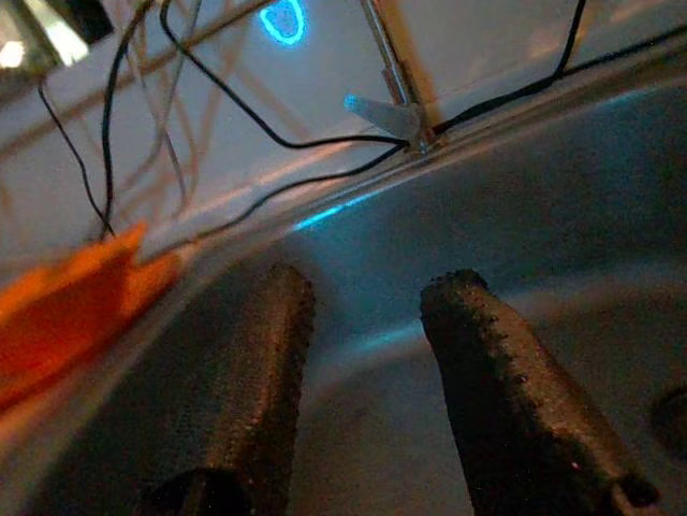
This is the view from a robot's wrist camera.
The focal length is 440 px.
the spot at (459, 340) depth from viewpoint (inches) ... 3.2
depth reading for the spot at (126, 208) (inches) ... 20.6
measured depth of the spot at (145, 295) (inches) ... 14.5
